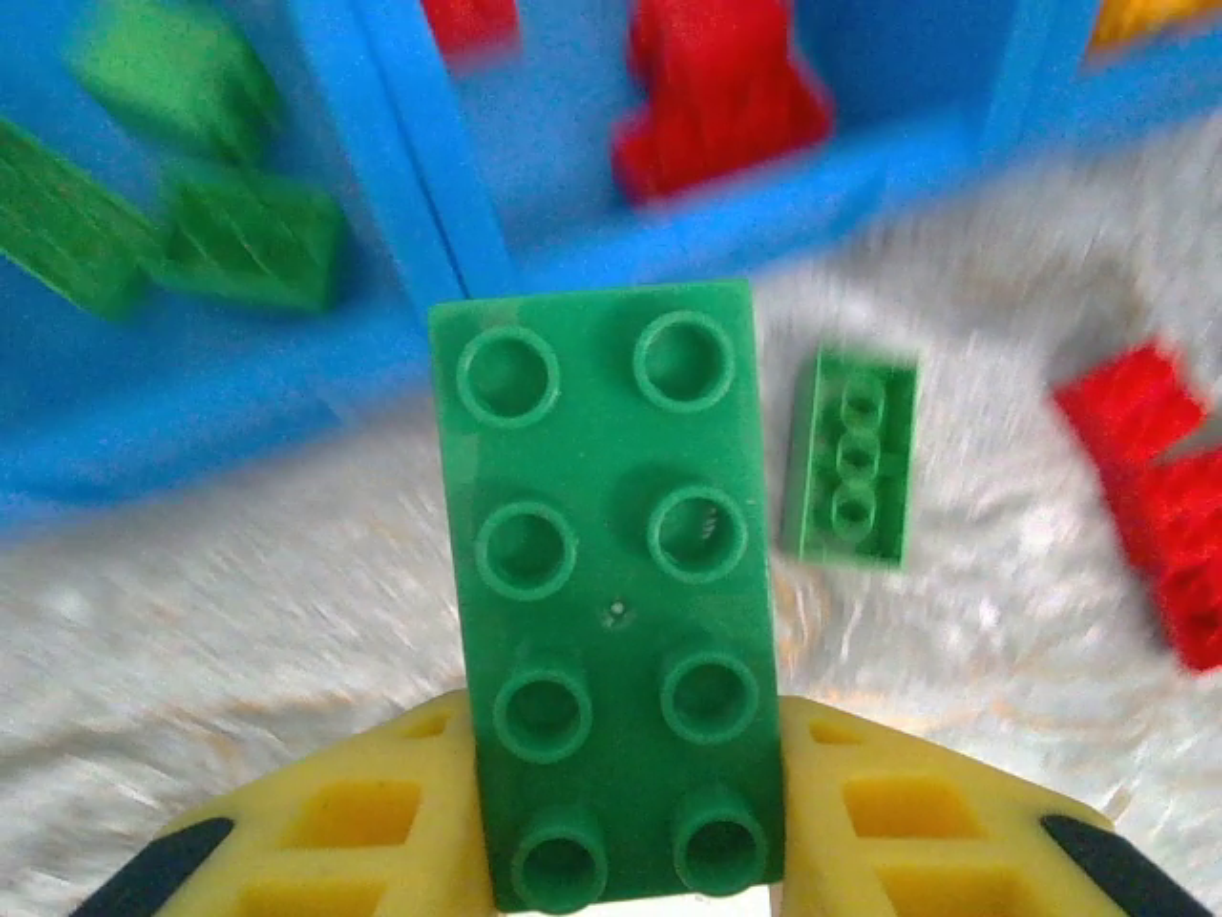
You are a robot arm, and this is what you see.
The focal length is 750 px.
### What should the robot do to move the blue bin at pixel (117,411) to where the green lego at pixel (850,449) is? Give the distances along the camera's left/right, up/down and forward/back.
right by 18.7 cm, then down by 0.8 cm, then forward by 4.9 cm

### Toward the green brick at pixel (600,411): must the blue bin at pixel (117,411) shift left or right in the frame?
right

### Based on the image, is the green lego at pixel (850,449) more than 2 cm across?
yes

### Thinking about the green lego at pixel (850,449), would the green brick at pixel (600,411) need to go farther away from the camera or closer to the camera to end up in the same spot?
farther

